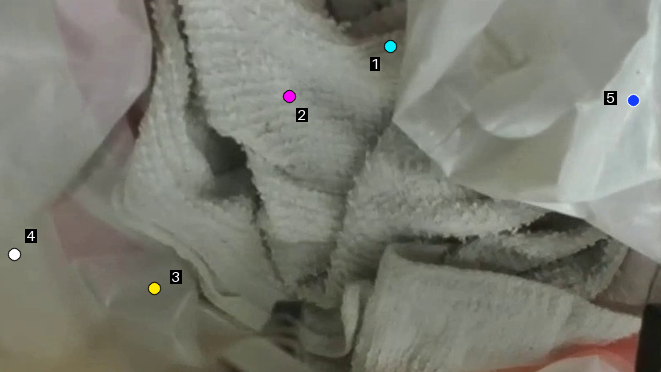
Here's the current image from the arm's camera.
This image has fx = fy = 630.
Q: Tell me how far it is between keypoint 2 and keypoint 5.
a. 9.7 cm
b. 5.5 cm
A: a
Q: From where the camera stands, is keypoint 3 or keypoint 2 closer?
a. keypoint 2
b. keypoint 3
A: a
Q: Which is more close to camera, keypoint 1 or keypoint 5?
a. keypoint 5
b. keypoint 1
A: a
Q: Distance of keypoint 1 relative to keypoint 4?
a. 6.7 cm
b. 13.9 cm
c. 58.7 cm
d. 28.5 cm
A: b
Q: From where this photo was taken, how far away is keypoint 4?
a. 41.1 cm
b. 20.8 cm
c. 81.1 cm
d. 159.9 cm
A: b
